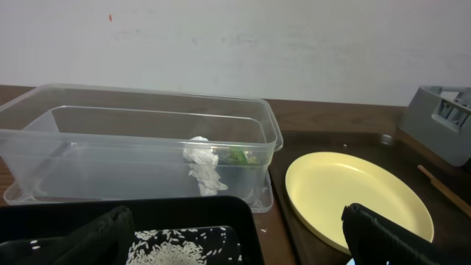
| the plate at (334, 179) offset from gripper (L/R) | 5.9 inches right. |
| jaw tips to the plate at (334, 179) forward along the gripper's pointing direction | 8.9 inches. |
| gripper lateral delta to the chopstick | 12.7 inches right. |
| the chopstick depth estimate | 14.9 inches. |
